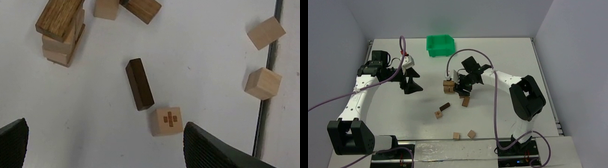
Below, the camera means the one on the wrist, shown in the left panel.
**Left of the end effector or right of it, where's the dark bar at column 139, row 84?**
right

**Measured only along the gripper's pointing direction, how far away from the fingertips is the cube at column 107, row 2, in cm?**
24.4 centimetres

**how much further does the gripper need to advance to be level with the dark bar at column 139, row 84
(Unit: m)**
0.150 metres

